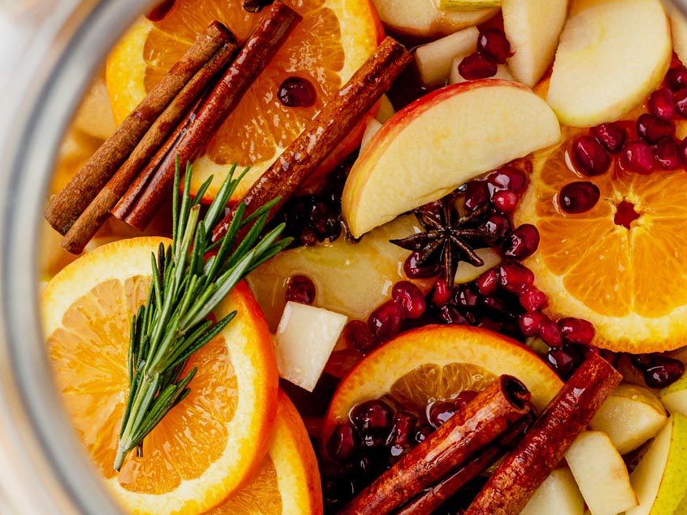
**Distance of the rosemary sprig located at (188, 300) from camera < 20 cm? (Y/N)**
N

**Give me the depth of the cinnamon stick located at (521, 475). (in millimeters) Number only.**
483

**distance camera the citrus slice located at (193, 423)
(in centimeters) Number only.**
47.8

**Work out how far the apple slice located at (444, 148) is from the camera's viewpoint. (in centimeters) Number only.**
48.7

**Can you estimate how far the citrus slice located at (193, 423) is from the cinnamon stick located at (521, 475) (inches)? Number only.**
3.5

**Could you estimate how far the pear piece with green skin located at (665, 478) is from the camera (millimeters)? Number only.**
480

